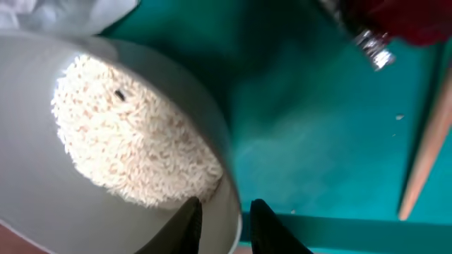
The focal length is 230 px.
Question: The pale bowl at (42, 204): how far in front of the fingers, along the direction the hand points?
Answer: Approx. 2.2 cm.

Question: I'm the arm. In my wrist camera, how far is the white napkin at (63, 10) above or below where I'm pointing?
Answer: 7.4 cm up.

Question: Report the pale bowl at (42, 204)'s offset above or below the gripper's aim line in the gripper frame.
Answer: 2.1 cm down.

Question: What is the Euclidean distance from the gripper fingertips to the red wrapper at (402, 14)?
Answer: Approx. 8.6 cm.

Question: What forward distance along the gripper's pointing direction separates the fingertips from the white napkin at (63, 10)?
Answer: Approx. 2.8 cm.

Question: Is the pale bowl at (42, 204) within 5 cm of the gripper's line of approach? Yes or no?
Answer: No.

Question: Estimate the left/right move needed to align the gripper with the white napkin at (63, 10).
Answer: 6.2 cm left.

